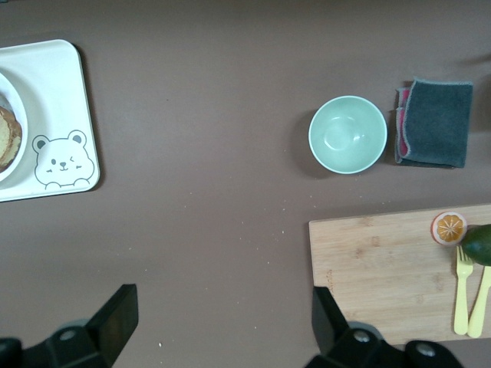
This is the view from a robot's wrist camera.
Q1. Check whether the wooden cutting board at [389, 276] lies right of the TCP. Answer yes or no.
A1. Yes

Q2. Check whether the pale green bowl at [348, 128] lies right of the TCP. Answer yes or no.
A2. Yes

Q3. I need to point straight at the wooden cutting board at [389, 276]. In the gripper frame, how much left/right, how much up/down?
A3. Aligning the claw with the wooden cutting board at [389, 276] in the end effector's frame takes 263 mm right and 140 mm down.

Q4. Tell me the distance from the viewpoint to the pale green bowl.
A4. The range from the camera to the pale green bowl is 495 mm.

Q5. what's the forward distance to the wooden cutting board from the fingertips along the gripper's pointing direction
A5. The fingertips would draw level with the wooden cutting board after a forward move of 337 mm.

